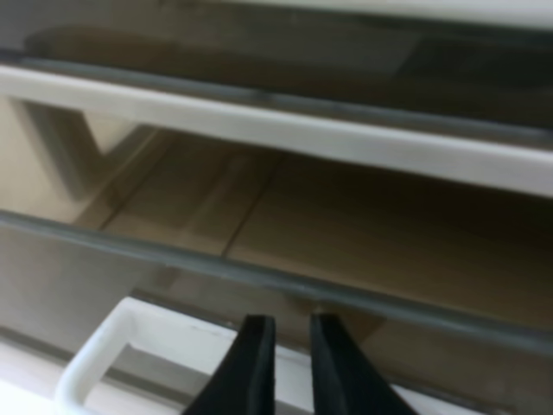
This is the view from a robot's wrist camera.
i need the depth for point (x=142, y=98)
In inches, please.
6.4 inches, roughly.

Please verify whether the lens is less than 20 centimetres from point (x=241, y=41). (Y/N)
Y

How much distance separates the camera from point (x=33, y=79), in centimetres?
18.0 centimetres from the camera.

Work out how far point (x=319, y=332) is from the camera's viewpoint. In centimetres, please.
10.7 centimetres or so.

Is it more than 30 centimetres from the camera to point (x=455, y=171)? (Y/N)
N

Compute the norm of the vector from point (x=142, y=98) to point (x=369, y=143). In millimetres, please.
approx 73 millimetres

